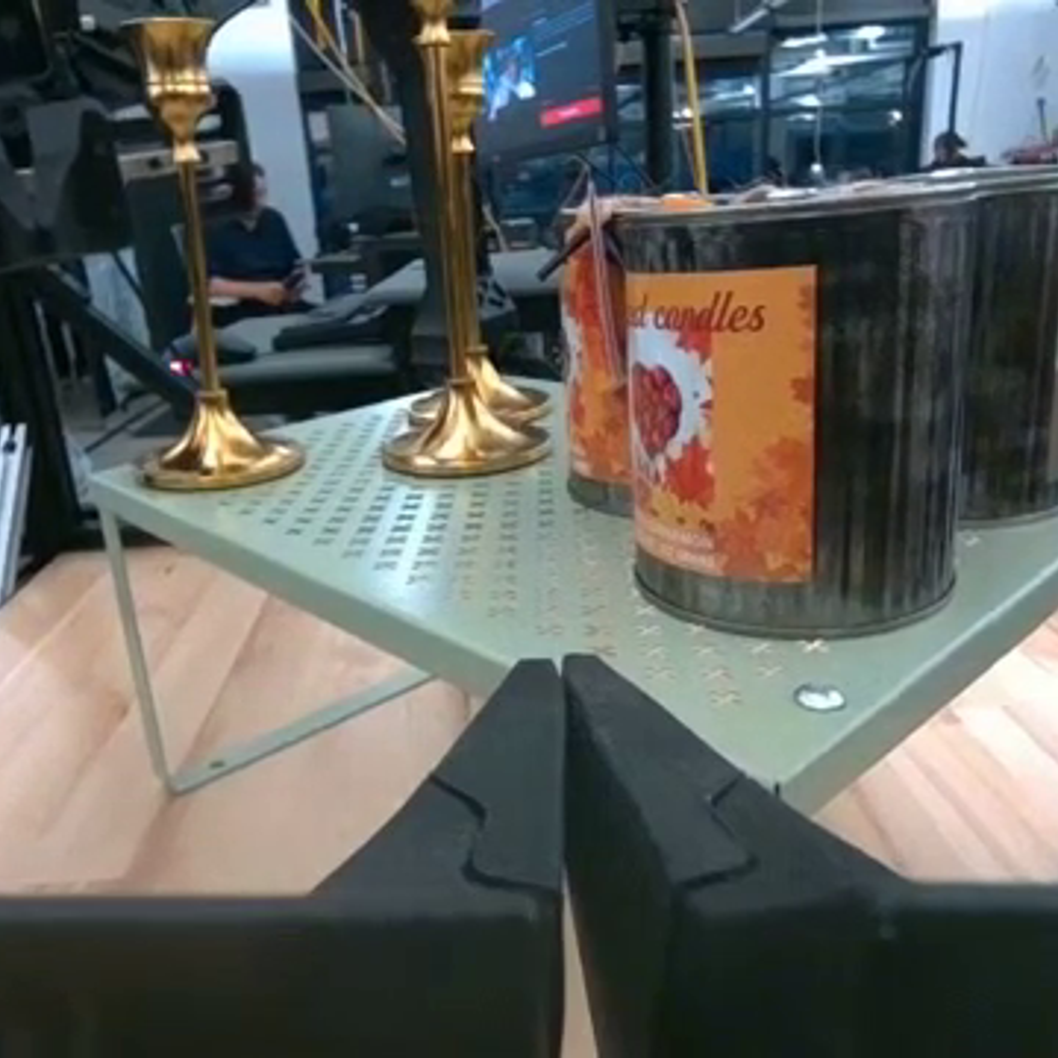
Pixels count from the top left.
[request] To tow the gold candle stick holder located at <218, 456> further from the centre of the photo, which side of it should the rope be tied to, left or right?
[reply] left
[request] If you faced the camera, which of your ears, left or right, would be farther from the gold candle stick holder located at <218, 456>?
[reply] left
